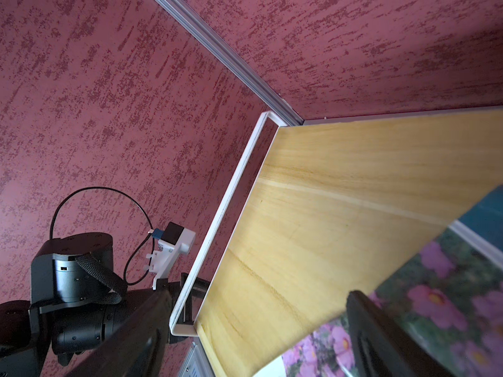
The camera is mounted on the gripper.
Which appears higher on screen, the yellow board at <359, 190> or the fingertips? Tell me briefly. The yellow board at <359, 190> is higher in the photo.
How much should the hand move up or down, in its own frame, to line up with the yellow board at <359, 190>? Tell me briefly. Looks like 2.9 centimetres up.
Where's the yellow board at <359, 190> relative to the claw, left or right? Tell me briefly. The answer is right.
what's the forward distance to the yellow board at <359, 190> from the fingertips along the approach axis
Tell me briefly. Roughly 4.9 centimetres.
